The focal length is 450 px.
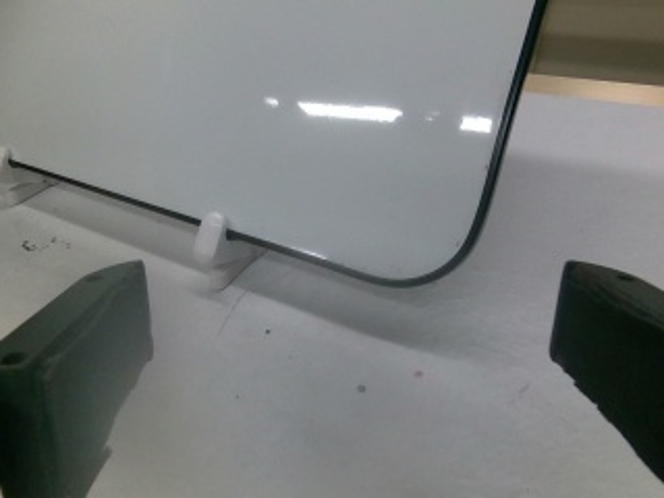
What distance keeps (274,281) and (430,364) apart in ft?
0.262

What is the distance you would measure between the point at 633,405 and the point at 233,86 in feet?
0.593

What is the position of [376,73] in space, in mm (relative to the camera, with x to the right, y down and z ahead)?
(17, -67, 173)

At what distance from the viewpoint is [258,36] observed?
19.3 cm

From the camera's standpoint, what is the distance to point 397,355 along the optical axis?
0.176 meters

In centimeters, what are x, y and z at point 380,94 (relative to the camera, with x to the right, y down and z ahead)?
(1.8, -5.9, 17.2)

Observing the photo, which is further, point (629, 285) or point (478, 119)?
point (478, 119)

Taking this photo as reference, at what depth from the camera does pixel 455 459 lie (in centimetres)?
14.6

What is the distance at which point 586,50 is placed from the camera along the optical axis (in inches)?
48.13

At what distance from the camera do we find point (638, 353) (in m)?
0.076

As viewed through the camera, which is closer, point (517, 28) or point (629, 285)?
point (629, 285)

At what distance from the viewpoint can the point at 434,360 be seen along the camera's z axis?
17.5 centimetres

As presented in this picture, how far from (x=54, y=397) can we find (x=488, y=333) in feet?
0.523

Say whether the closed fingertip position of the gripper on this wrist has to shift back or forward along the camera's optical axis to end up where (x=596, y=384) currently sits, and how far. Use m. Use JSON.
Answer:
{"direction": "back", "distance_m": 0.027}

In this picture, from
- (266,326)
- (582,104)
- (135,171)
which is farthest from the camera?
(582,104)

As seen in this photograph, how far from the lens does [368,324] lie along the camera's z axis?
0.189 meters

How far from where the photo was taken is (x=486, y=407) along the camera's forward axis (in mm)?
159

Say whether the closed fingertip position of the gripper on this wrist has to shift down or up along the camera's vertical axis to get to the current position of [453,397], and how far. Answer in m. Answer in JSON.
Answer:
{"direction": "down", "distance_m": 0.046}

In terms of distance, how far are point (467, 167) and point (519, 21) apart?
0.170ft

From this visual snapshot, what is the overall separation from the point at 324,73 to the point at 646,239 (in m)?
0.170

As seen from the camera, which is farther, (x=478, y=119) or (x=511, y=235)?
(x=511, y=235)

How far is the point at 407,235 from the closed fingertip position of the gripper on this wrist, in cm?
6.1

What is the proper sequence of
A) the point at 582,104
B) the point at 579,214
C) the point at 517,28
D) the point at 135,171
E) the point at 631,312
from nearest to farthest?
the point at 631,312
the point at 517,28
the point at 135,171
the point at 579,214
the point at 582,104

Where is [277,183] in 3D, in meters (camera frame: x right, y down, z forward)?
(-0.023, -0.027, 0.187)

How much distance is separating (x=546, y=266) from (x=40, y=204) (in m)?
0.290

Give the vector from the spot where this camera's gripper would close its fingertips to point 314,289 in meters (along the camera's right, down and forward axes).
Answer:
(-0.012, 0.012, 0.093)

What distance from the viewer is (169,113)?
210 mm
